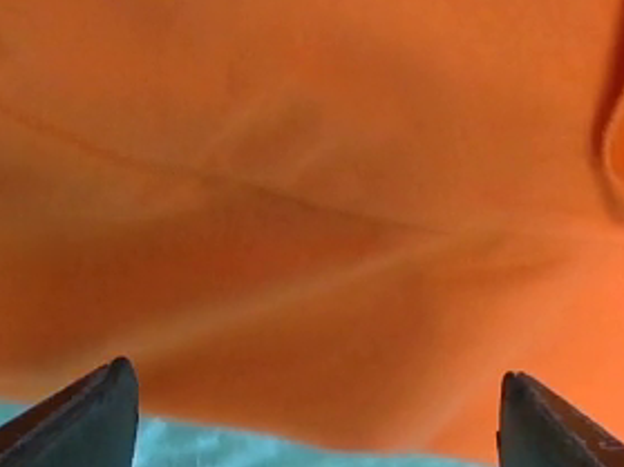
[INFO] depth reading for the spot at pixel column 5, row 452: 4.1 inches
[INFO] depth reading for the spot at pixel column 224, row 302: 7.2 inches
[INFO] depth reading for the spot at pixel column 551, row 52: 7.2 inches
[INFO] depth reading for the spot at pixel column 175, row 441: 7.8 inches
[INFO] depth reading for the spot at pixel column 7, row 77: 5.9 inches
[INFO] depth reading for the spot at pixel column 164, row 139: 6.4 inches
